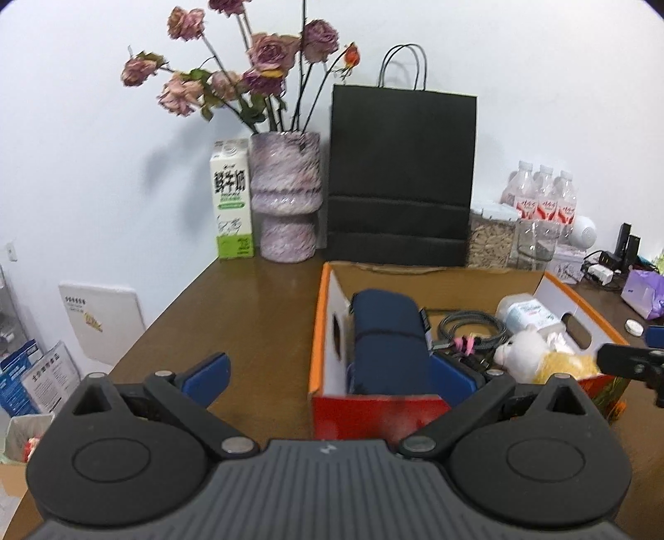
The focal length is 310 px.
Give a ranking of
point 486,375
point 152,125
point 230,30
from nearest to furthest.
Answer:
point 486,375, point 230,30, point 152,125

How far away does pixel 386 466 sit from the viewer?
0.052m

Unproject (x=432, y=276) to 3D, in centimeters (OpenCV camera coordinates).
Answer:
(13.5, -0.2, 39.4)

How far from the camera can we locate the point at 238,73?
0.532 m

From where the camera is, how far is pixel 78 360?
977mm

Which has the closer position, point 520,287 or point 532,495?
point 532,495

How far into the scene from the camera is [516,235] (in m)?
0.517

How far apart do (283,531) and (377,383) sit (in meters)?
0.197

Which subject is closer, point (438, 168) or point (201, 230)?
point (438, 168)

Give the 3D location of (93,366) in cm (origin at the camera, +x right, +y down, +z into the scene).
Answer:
(-97.8, 36.5, 96.7)

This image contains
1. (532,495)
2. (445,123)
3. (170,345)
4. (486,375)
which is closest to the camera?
(532,495)

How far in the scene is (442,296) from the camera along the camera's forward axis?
1.325 ft

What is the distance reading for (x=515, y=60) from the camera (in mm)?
452

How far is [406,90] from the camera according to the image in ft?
1.453

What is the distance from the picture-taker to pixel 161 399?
7.4 centimetres

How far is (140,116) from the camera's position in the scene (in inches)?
22.90

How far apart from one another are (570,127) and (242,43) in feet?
2.492

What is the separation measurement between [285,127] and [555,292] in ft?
1.623

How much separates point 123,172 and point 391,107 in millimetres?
667

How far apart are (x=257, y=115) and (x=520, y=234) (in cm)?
52.9

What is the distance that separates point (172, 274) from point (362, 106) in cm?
61.8

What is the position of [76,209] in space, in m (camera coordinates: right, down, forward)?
(-0.773, -0.208, 0.695)

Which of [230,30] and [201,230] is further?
[201,230]
